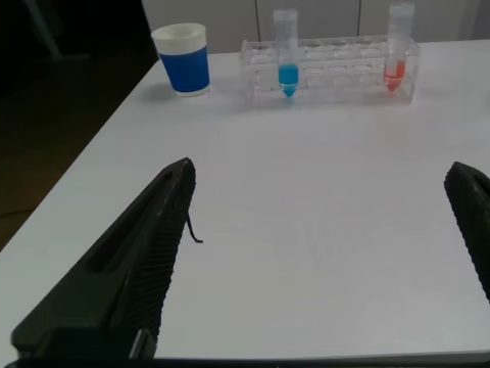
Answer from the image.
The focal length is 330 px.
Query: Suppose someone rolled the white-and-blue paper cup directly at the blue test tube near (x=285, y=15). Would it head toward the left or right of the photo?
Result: Right.
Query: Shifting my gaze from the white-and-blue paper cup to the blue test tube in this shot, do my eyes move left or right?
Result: Right.
